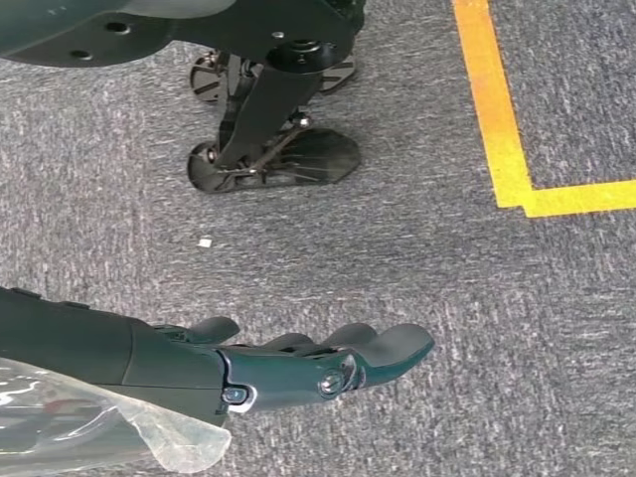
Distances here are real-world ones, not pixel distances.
What is the Euclidean distance between the spot at pixel [420, 261] and the spot at pixel [287, 164]? Tell me briefly.
My estimate is 10.6 centimetres.

What is the Euclidean distance between the spot at pixel [473, 219] and the spot at pixel [335, 93]? Tell me briefly.
My estimate is 12.8 centimetres.

What is the Euclidean distance between the spot at pixel [274, 178] and the spot at pixel [411, 291]? Tell me briefly.
My estimate is 11.5 centimetres.

What's the distance from my viewpoint to the spot at pixel [335, 93]? Tell me briefly.
I'd say 30.6 centimetres.

Estimate how far from the lens the spot at pixel [473, 219] is. Tell me briefly.
That's 27.4 centimetres.

Checking: how far is the spot at pixel [287, 164] from my camera right now? Tell me briefly.
That's 28.5 centimetres.

